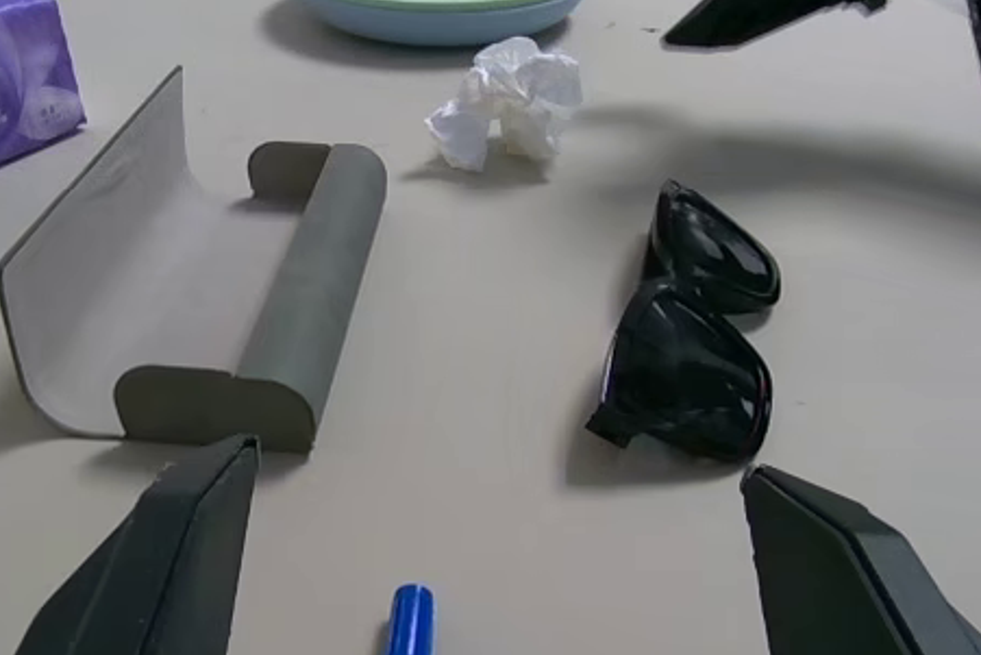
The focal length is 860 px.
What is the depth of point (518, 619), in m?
0.217
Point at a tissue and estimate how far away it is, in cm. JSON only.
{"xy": [518, 85], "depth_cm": 37.4}
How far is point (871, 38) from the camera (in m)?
0.529
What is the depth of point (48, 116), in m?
0.401
